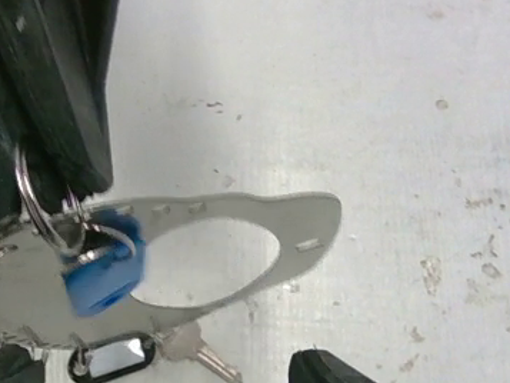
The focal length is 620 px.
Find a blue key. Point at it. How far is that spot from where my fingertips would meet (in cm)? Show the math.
Where the fingertips would meet: at (163, 360), depth ≈ 14.9 cm
Blue key: at (106, 279), depth ≈ 13.5 cm
Forward = object depth - fingertip depth = 13.5 - 14.9 = -1.4 cm
Right of the fingertips ≈ -1.2 cm
Down from the fingertips ≈ -1.9 cm
Straight-line distance = √(forward² + right² + down²) = √((-1.4)² + (-1.2)² + (-1.9)²) = 2.6 cm
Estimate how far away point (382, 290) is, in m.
0.335
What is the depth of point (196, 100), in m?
0.361
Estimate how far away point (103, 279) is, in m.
0.135
